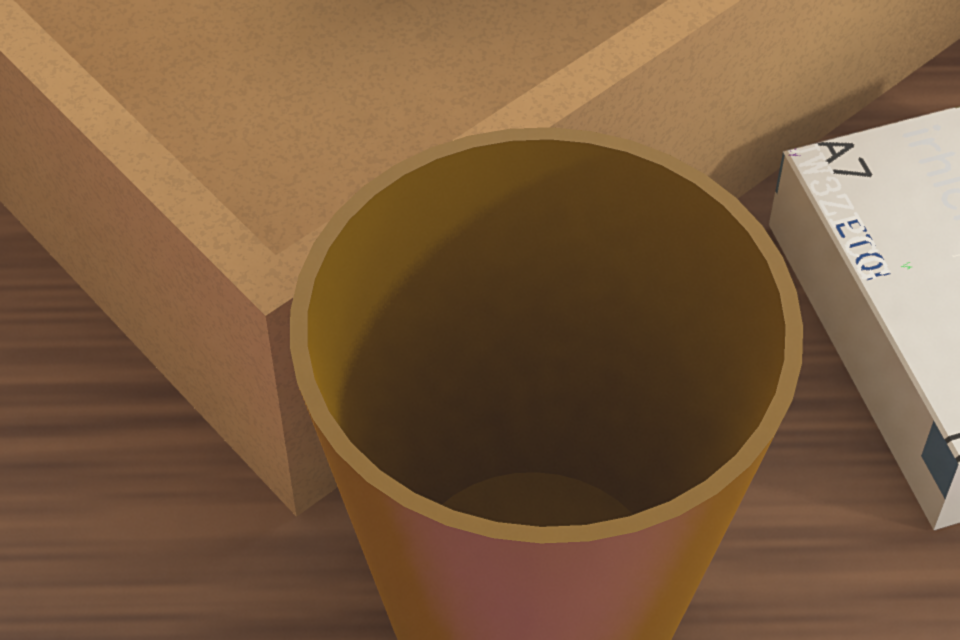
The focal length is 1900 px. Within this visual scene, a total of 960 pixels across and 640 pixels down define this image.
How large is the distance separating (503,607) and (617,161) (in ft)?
0.28

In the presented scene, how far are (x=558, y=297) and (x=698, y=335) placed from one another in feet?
0.10

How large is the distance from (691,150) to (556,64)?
7.0 cm

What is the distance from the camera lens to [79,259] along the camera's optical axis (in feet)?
1.46

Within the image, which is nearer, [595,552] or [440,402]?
[595,552]

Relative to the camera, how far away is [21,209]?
0.46 metres

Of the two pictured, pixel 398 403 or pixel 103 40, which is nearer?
pixel 398 403

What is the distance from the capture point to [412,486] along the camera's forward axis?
15.89 inches

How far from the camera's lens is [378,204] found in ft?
1.14

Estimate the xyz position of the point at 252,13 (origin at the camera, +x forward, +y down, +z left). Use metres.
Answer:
(0.509, -0.082, 0.061)

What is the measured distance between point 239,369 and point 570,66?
93 mm

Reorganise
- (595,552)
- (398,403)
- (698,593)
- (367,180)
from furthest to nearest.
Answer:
(367,180) → (698,593) → (398,403) → (595,552)

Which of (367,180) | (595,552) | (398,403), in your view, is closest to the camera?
(595,552)

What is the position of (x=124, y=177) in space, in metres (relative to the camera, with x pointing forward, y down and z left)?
(0.382, -0.029, 0.071)

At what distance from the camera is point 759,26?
0.42 meters

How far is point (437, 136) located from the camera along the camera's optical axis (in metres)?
0.48

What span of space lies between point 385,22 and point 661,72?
122mm

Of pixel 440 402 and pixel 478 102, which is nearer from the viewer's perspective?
pixel 440 402

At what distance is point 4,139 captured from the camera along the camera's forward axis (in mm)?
439

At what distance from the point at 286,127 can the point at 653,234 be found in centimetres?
15.1

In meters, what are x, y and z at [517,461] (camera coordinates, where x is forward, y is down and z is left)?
(0.420, 0.031, -0.008)

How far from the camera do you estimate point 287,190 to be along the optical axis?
472 millimetres

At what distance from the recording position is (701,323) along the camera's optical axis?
0.36m
